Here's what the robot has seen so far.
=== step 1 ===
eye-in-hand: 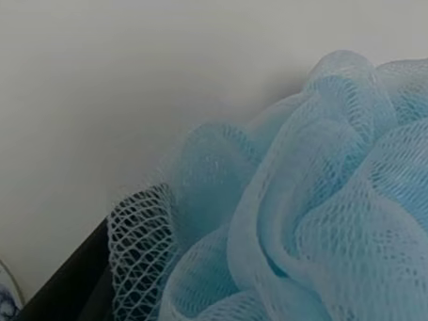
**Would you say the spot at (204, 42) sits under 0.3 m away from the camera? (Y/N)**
Y.

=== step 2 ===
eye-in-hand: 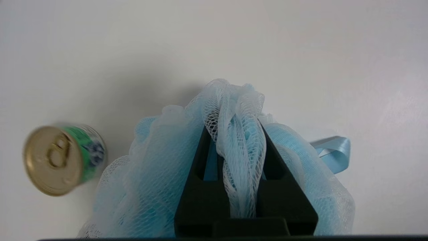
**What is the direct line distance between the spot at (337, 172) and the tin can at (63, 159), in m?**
About 0.24 m.

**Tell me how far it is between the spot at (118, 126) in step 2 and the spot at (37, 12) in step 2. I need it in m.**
About 0.16 m.

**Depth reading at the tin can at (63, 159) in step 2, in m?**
About 0.20 m.

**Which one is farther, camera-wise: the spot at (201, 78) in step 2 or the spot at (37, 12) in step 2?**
The spot at (37, 12) in step 2.

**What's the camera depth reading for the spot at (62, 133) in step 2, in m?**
About 0.20 m.

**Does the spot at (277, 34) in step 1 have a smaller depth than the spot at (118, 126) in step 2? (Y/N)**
Y.

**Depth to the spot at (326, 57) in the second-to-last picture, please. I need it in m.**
About 0.17 m.

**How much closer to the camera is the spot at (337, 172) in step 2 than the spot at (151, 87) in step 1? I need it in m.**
0.04 m.

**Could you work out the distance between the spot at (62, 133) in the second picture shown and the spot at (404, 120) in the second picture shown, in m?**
About 0.28 m.

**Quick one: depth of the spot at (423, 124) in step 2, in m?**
About 0.16 m.

